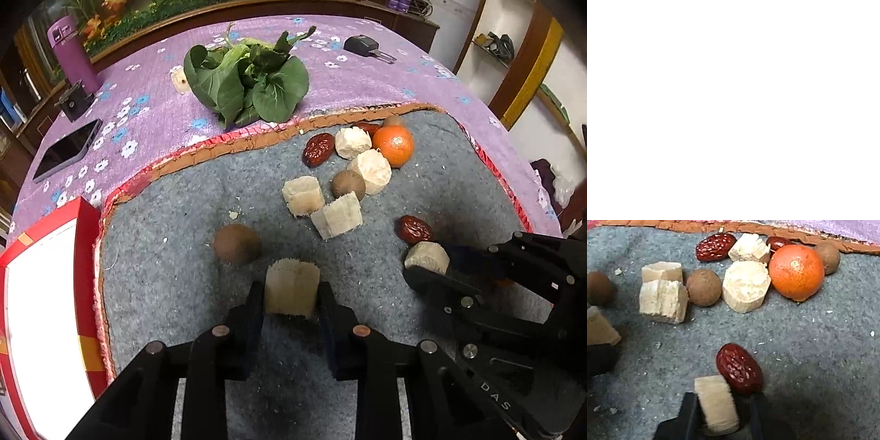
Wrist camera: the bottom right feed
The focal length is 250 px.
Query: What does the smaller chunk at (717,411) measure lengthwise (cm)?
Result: 2.9 centimetres
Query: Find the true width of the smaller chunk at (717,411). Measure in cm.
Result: 1.5 centimetres
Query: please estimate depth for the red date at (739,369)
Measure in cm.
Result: 12.1 centimetres
